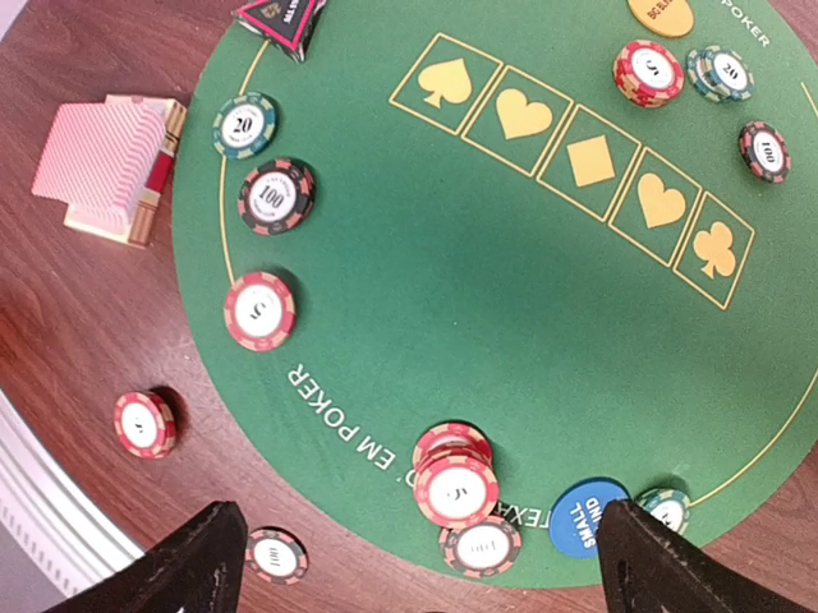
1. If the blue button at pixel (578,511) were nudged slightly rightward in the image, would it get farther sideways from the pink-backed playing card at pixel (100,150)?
yes
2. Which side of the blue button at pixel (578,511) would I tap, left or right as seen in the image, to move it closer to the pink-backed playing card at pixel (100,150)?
right
